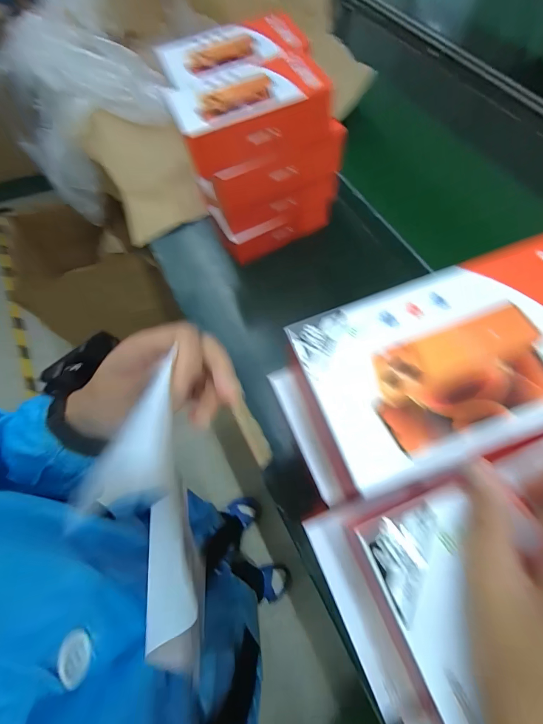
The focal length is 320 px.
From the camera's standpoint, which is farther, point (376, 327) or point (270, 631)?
point (270, 631)

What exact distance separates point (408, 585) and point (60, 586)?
0.577ft

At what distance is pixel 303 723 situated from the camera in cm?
78.9

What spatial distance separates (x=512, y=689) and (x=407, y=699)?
3.73 inches

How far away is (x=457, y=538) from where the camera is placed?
0.131 meters

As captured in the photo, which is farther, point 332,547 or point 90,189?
point 90,189

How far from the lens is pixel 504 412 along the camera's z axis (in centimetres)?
14.9

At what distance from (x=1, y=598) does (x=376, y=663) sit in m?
0.190

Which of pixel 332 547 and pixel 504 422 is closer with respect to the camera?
pixel 504 422

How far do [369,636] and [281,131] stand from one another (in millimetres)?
467

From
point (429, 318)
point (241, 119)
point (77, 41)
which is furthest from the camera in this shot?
point (77, 41)

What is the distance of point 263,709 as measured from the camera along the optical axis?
825 mm

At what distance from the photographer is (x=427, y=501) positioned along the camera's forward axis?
0.138 m

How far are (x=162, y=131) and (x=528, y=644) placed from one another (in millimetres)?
945

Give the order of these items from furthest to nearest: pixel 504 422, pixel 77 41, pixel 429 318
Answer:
pixel 77 41
pixel 429 318
pixel 504 422

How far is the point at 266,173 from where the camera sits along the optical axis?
0.423 metres

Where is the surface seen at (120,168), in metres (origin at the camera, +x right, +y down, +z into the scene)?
(-0.402, -0.516, 0.839)

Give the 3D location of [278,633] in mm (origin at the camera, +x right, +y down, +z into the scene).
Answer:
(19, 792, 919)

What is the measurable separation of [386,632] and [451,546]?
8.1 centimetres

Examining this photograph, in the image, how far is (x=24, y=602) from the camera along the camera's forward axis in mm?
156

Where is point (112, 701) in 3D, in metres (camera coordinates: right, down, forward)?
(-0.079, 0.170, 0.158)

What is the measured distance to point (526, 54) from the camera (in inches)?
51.85

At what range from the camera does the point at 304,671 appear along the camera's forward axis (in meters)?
0.859
